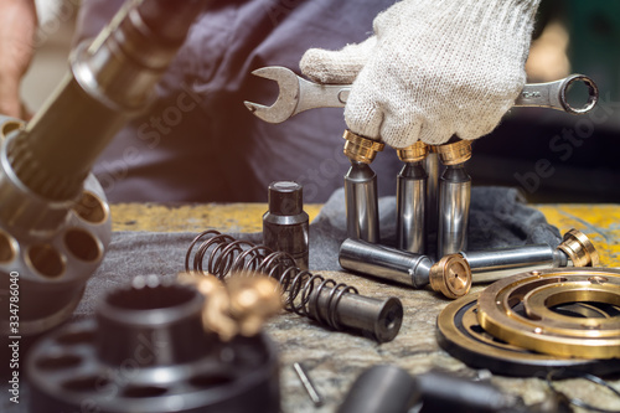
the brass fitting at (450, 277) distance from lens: 22.3 inches.
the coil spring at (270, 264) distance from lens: 22.3 inches.
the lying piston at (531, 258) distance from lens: 23.2 inches.
